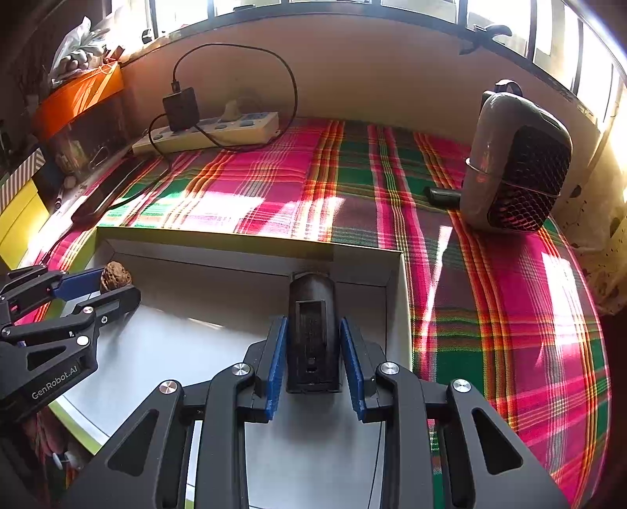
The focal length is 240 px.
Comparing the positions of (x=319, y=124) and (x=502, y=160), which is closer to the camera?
(x=502, y=160)

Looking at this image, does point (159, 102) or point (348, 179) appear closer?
point (348, 179)

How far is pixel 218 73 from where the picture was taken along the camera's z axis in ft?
1.05

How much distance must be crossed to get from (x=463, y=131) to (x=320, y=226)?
13.75 inches

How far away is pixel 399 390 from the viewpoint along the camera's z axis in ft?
0.21

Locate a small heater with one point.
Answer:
(514, 168)

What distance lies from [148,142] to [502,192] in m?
0.47

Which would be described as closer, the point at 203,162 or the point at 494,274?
the point at 494,274

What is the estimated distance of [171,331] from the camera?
0.424 feet

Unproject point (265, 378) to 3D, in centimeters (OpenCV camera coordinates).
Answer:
(-1.6, 4.1, 7.2)

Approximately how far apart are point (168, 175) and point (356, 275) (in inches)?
10.52

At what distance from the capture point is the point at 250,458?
0.09 meters

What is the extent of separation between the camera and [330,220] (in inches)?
7.66

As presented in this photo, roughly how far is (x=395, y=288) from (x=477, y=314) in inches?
2.95

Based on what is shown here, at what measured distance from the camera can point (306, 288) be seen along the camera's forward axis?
0.12m

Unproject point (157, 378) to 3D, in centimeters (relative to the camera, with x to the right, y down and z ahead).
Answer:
(-9.4, 7.4, 10.9)

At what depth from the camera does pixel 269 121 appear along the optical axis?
0.30 m

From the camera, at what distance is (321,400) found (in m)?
0.11
